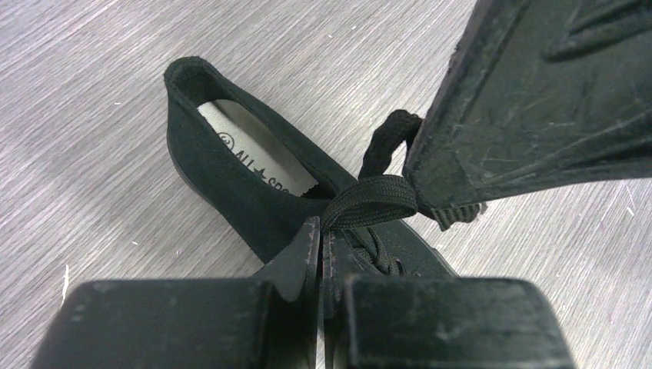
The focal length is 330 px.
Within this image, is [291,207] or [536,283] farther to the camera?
[536,283]

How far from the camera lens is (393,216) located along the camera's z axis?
127 mm

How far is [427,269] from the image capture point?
0.648ft

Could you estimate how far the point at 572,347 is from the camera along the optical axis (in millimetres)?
249

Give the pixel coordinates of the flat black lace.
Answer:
[373,198]

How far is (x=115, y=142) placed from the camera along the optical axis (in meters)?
0.20

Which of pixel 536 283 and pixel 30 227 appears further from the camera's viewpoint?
pixel 536 283

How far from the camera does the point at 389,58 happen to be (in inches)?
10.19

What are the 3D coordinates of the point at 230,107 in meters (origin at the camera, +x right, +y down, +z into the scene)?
(-0.050, -0.041, 0.174)

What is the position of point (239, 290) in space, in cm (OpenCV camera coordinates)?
(-0.9, 1.1, 3.3)

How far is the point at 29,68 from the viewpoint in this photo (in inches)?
7.90

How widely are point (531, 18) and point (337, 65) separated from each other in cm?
21.2

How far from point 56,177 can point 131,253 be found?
0.06 meters

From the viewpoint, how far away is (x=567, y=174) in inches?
2.30

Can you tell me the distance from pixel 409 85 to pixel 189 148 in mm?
174

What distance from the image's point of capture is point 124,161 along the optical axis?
0.665ft

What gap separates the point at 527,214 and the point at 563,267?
5.0 centimetres

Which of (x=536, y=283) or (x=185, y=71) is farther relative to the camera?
(x=536, y=283)
